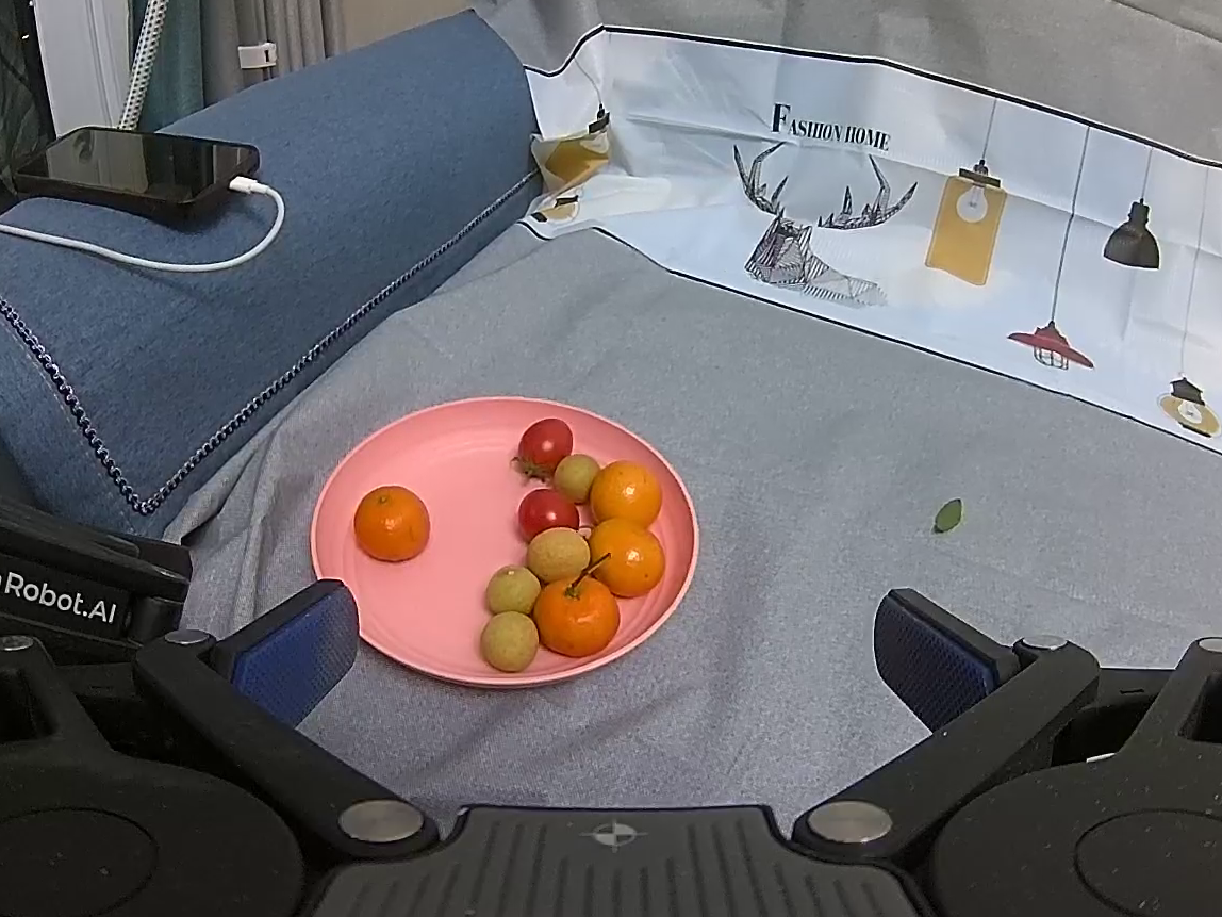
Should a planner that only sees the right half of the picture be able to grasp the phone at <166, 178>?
No.
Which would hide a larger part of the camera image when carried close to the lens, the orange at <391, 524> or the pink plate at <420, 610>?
The pink plate.
